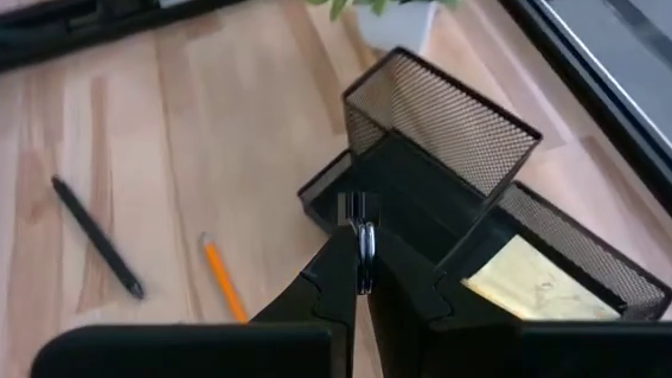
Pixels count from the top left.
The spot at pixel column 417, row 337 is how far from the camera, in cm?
Roughly 6.7 centimetres.
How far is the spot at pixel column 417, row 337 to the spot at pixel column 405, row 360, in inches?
That's roughly 0.4 inches.
